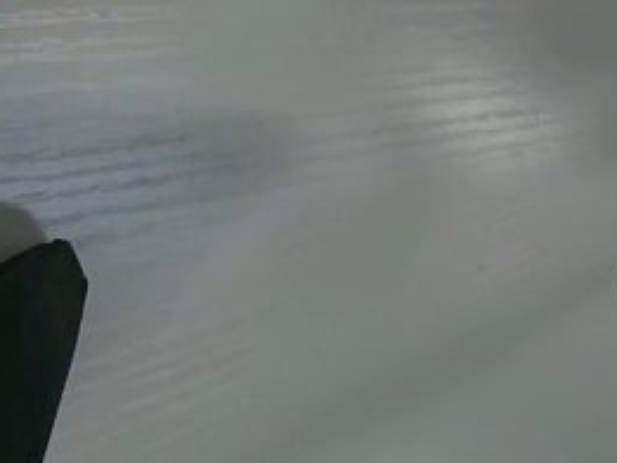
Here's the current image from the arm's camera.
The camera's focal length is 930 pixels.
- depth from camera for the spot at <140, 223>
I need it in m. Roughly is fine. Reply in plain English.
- From where the picture was taken, the spot at <140, 223> is about 0.17 m away.
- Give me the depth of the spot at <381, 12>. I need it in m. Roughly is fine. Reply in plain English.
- From the viewpoint of this photo, the spot at <381, 12> is 0.19 m away.
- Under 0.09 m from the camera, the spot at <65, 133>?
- no
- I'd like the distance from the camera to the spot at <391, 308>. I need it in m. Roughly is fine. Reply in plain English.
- In camera coordinates, the spot at <391, 308> has a depth of 0.23 m.
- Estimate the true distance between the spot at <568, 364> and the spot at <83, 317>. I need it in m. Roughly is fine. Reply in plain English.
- A straight line from the spot at <568, 364> to the spot at <83, 317> would be 0.21 m long.
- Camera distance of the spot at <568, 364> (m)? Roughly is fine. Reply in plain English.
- The distance from the camera to the spot at <568, 364> is 0.32 m.
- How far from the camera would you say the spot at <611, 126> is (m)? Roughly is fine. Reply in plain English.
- In camera coordinates, the spot at <611, 126> has a depth of 0.28 m.
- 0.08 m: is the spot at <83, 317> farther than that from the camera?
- yes
